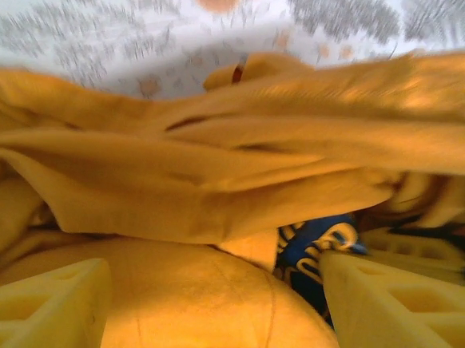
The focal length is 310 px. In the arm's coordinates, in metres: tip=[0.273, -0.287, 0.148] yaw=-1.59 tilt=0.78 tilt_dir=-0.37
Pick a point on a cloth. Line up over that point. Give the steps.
Cloth: at (290, 144)
Spot straight below the gripper: (175, 259)
Gap right in the picture ~ 0.047 m
Gap up in the picture ~ 0.052 m
Picture right, in the arm's axes = (cos(yaw), sin(yaw)) = (cos(-1.59), sin(-1.59)) = (-0.019, -1.000)
Picture up, in the arm's axes = (-sin(yaw), cos(yaw)) = (1.000, -0.019)
Move = gap right * picture right + gap up * picture up = 0.047 * (-0.019, -1.000) + 0.052 * (1.000, -0.019) = (0.051, -0.048) m
New position = tip + move = (0.273, -0.287) + (0.051, -0.048) = (0.324, -0.335) m
Length of the move = sqrt(0.051**2 + (-0.048)**2) = 0.070 m
Lined up before the move (within 0.02 m)? 0.070 >= 0.02, so no
